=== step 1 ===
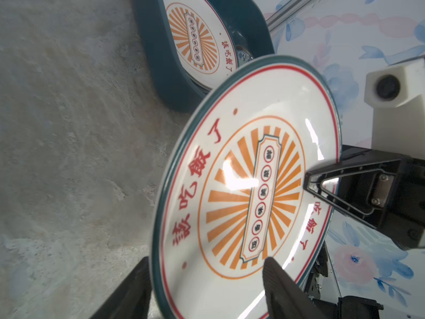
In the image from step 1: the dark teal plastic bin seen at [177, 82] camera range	21 cm
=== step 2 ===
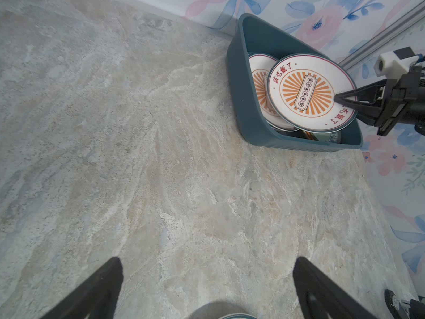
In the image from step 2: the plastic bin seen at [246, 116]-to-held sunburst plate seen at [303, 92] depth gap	7 cm
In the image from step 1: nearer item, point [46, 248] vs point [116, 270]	Point [46, 248]
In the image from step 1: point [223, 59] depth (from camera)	34 cm
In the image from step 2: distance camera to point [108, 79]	25 cm
